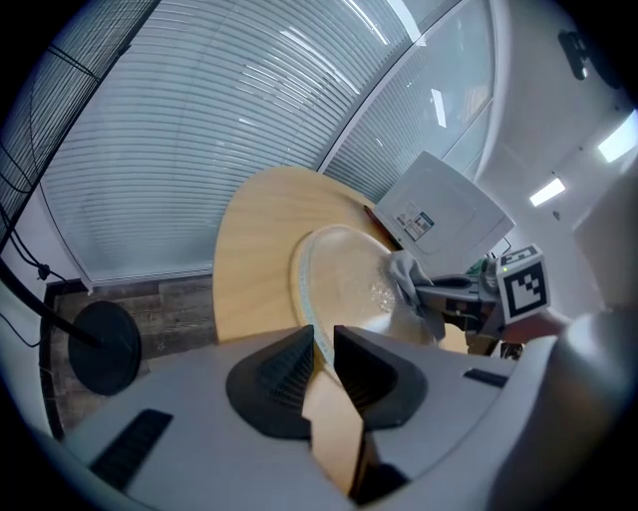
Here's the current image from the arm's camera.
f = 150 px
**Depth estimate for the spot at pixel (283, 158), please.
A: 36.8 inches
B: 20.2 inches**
B

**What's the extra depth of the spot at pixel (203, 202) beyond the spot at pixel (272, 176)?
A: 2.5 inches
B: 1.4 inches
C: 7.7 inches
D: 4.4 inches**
C

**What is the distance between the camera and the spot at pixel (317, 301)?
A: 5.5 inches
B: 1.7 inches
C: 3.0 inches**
A

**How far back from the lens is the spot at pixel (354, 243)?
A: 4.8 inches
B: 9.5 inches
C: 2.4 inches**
B

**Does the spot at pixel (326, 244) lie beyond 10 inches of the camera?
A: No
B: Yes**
A

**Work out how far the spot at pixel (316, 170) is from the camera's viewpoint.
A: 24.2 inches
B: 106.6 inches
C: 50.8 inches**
A

